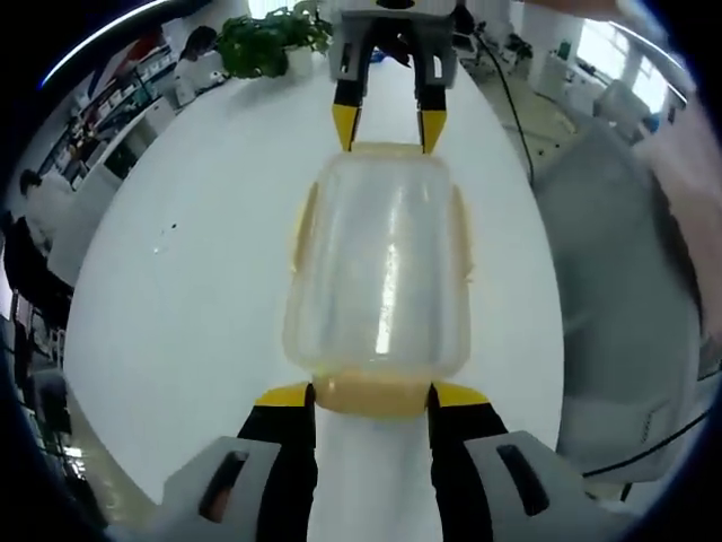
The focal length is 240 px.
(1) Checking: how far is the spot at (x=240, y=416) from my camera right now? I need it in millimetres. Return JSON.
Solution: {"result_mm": 196}
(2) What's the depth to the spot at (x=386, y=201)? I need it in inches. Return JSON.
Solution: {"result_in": 9.1}
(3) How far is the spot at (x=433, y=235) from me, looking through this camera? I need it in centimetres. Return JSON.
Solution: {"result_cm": 22.2}
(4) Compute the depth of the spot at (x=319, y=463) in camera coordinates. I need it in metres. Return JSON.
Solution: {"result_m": 0.175}
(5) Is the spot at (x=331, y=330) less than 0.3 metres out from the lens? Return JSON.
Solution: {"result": true}
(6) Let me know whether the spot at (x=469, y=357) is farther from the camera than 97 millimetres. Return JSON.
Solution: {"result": true}
